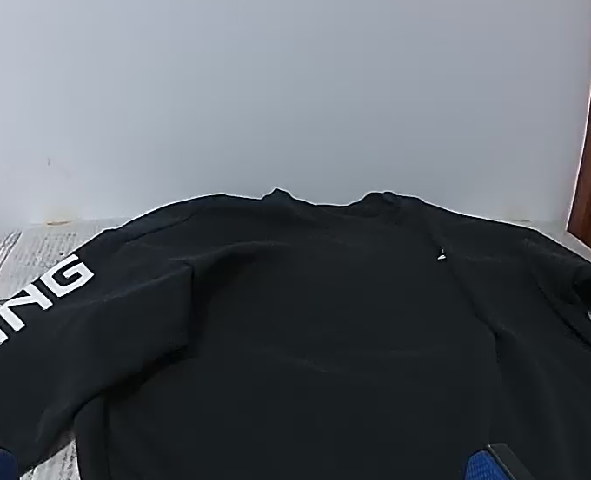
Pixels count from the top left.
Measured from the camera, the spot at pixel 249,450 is 372 mm away.
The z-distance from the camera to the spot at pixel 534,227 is 829 mm.
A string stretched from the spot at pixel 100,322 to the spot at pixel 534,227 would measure 691 mm.
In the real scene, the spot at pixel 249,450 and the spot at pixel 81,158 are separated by 497 mm, point to point.
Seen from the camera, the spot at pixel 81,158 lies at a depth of 694 mm.
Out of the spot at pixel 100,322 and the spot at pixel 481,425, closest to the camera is the spot at pixel 481,425.
